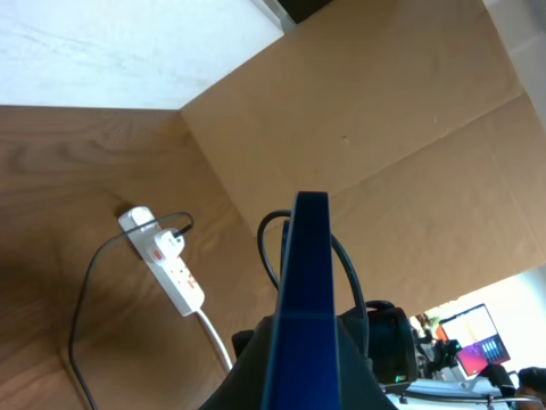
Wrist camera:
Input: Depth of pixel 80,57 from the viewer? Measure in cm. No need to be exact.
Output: around 54 cm
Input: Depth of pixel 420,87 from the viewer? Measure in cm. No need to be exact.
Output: around 83 cm
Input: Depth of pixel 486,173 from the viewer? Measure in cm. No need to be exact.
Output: around 83 cm
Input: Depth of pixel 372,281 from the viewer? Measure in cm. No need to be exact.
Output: around 100 cm
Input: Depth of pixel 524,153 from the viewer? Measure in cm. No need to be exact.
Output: around 80 cm
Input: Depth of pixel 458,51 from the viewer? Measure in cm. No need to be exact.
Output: around 79 cm
